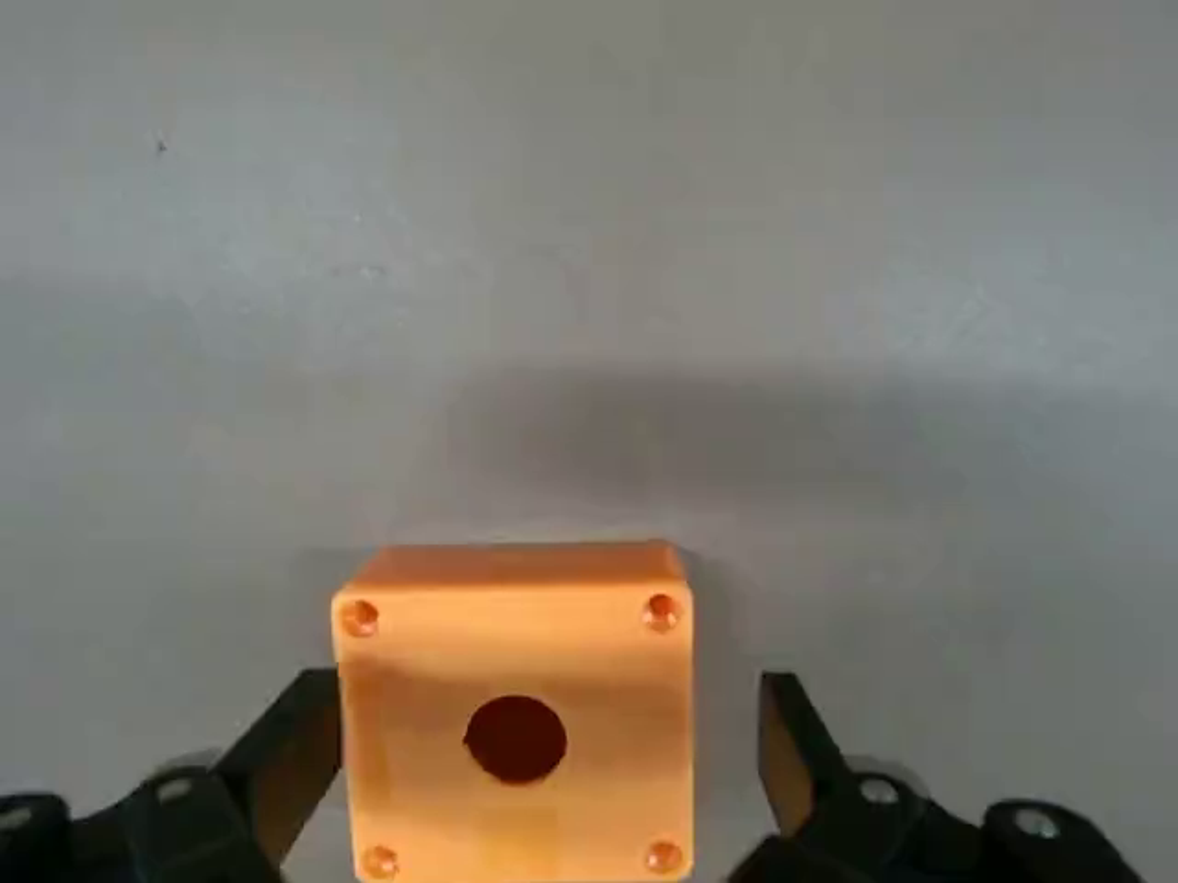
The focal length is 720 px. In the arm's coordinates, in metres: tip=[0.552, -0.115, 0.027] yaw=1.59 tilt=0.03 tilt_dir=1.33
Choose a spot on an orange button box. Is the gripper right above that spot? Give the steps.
Orange button box: pixel (516, 709)
Going straight down, the gripper lands at: (554, 683)
Gap right in the image: about -0.008 m
Gap up in the image: about -0.006 m
Image right, in the arm's axes = (cos(yaw), sin(yaw)) = (cos(1.59), sin(1.59)) = (-0.019, 1.000)
Image up, in the arm's axes = (-sin(yaw), cos(yaw)) = (-1.000, -0.019)
Move = gap right * image right + gap up * image up = -0.008 * (-0.019, 1.000) + (-0.006) * (-1.000, -0.019) = (0.006, -0.008) m
Goal = tip + move = (0.552, -0.115) + (0.006, -0.008) = (0.558, -0.123) m
Distance to move = sqrt(0.006^2 + (-0.008)^2) = 0.010 m
Lined up (within 0.02 m)? 0.010 < 0.02, so yes
